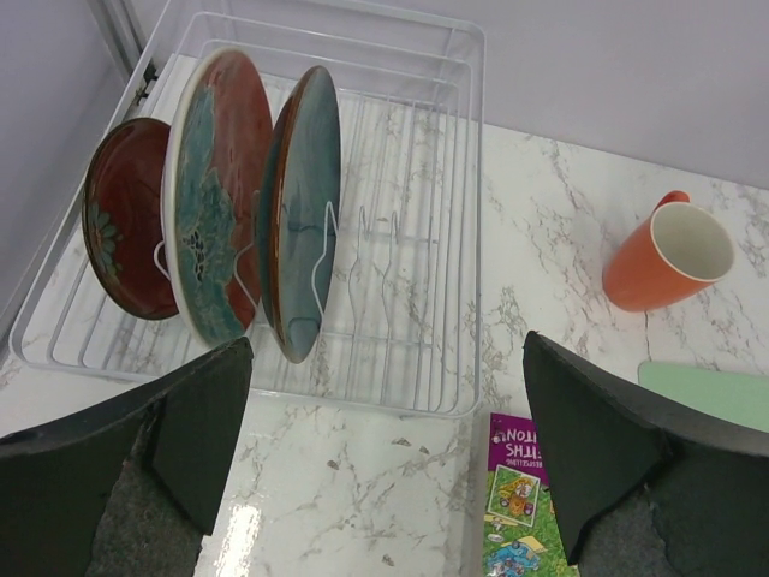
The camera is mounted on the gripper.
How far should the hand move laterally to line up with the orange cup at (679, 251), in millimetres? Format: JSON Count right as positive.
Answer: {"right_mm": 283}
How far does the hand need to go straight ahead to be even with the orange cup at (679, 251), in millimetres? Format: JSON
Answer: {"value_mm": 237}
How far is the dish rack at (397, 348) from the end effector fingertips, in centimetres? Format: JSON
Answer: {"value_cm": 29.8}
